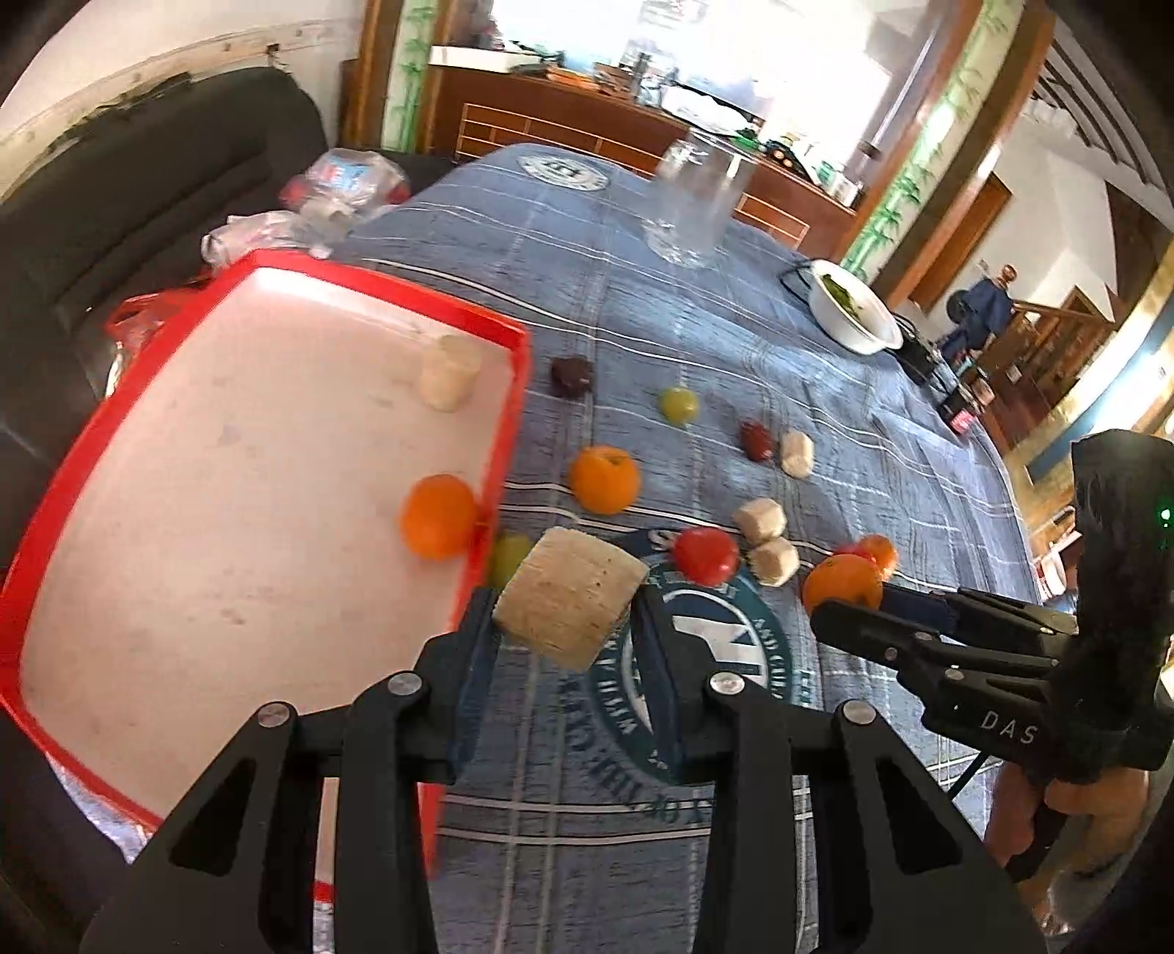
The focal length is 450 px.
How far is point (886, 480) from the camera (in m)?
0.34
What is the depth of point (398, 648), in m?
0.16
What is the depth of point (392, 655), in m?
0.16
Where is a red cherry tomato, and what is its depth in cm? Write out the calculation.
Pixel: (706, 555)
Opposite edges: (693, 581), (719, 529)
Size in the image = √((719 - 693)² + (581 - 529)²) = 58 px
True size ≈ 2.9 cm
Depth = focal length · true size / size in the image = 450 · 2.9 / 58 = 22.5 cm
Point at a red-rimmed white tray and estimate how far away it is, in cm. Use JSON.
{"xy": [213, 558], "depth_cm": 14.9}
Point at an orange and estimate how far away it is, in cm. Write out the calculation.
Pixel: (605, 475)
Opposite edges: (569, 480), (640, 480)
Size in the image = 640 - 569 = 71 px
True size ≈ 3.6 cm
Depth = focal length · true size / size in the image = 450 · 3.6 / 71 = 22.8 cm
